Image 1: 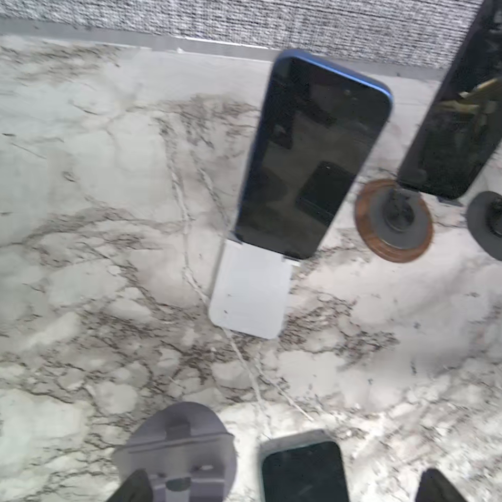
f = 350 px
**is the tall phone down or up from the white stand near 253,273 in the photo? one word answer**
up

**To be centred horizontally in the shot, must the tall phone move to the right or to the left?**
left

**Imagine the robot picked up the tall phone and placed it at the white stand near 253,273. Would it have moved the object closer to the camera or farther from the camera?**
farther

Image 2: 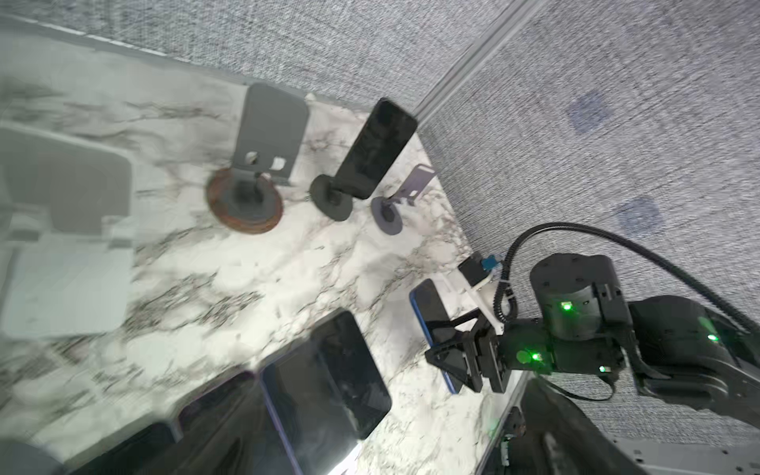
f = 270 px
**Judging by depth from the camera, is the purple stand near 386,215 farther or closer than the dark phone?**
farther

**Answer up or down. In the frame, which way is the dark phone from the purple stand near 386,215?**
up

